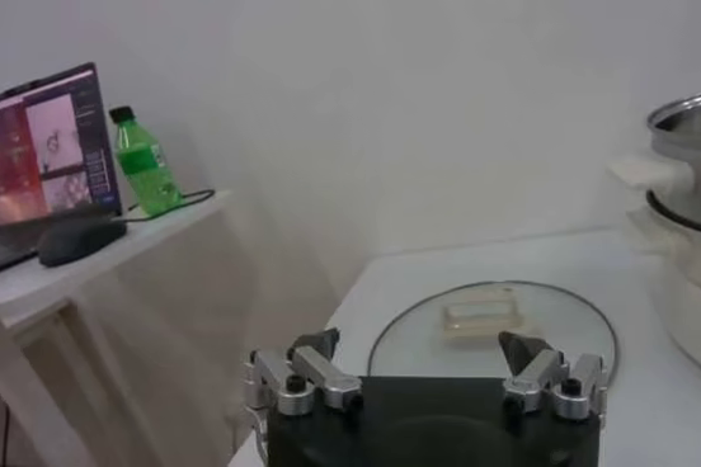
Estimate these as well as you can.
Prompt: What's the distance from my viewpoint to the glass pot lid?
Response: 48.4 cm

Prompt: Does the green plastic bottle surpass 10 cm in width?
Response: No

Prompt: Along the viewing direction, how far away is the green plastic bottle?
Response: 62.5 cm

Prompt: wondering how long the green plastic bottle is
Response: 16.4 cm

